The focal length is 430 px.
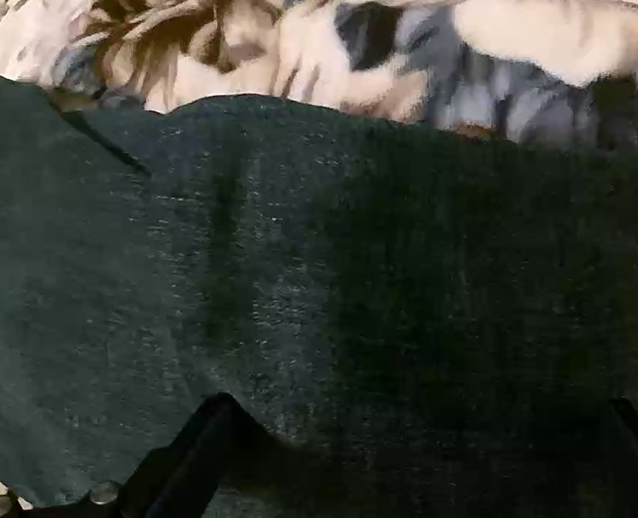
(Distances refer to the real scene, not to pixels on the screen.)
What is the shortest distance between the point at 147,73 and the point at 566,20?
158 mm

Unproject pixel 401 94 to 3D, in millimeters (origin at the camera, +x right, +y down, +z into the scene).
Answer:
(24, -52, 126)

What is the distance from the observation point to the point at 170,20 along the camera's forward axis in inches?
6.16

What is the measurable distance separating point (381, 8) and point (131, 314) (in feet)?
0.429

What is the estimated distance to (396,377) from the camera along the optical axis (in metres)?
0.102

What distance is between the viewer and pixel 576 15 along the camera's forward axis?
0.352 ft

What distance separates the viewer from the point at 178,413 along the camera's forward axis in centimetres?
11.5

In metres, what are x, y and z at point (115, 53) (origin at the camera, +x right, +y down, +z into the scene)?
(-0.096, -0.090, 0.163)

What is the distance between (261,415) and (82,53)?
181mm

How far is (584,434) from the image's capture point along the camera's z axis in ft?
0.283

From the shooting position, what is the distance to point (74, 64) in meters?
0.169

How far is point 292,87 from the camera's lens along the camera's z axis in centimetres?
14.1

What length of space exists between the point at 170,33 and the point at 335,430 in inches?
6.35

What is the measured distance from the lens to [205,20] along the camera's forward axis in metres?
0.151

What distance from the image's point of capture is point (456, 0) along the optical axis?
123 millimetres

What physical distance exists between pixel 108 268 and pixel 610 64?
0.179 meters

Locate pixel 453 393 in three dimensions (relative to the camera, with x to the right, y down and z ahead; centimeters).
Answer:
(3.2, 3.3, 9.7)
